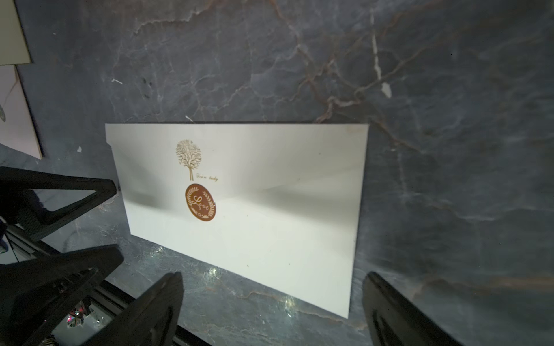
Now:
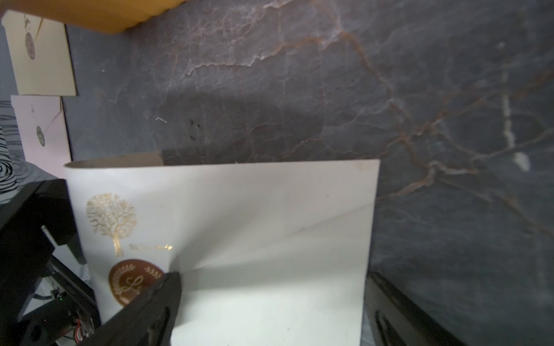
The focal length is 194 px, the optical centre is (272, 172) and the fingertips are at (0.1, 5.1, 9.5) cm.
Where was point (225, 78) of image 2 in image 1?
[169, 35]
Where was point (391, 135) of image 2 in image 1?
[301, 77]
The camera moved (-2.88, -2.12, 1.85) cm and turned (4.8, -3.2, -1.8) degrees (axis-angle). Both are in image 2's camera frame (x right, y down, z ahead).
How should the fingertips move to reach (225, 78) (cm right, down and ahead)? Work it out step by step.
In image 1: (169, 35)
Lens distortion: small
Without the rotation = (169, 35) rotated by (-4.8, 3.2, 1.8) degrees = (191, 58)
Shift in x = 191 - 225 = -34 px
Pixels from centre = 191 - 272 = -81 px
Depth = (focal length * move right - pixels from centre * move ahead) / shift = (194 * (-2.88) - (-81) * 1.85) / (-34) = (-558.72 - (-149.85)) / (-34) = -408.87 / (-34) = 12.0 cm
Right of the camera ≈ -2.9 cm
Down from the camera ≈ -5.4 cm
From the fingertips = (right, down, depth) - fingertips = (-2.9, -5.4, 12.0) - (0.1, 5.1, 9.5) = (-3.0, -10.5, 2.5) cm
Would closing now pinch that exact spot? no
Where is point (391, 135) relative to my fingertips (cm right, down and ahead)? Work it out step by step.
In image 1: (301, 77)
Lens distortion: small
Without the rotation = (301, 77) rotated by (-4.8, 3.2, 1.8) degrees = (314, 97)
Shift in x = 314 - 391 = -77 px
Pixels from centre = 314 - 272 = 42 px
Depth = (focal length * move right - pixels from centre * move ahead) / shift = (194 * (-2.88) - 42 * 1.85) / (-77) = (-558.72 - 77.7) / (-77) = -636.42 / (-77) = 8.3 cm
Right of the camera = (x - centre x) * depth / focal length = (391 - 272) * 8.3 / 194 = 5.1 cm
Down from the camera = (y - centre y) * depth / focal length = (135 - 172) * 8.3 / 194 = -1.6 cm
From the fingertips = (right, down, depth) - fingertips = (5.1, -1.6, 8.3) - (0.1, 5.1, 9.5) = (5.0, -6.7, -1.2) cm
Would closing now pinch that exact spot? no
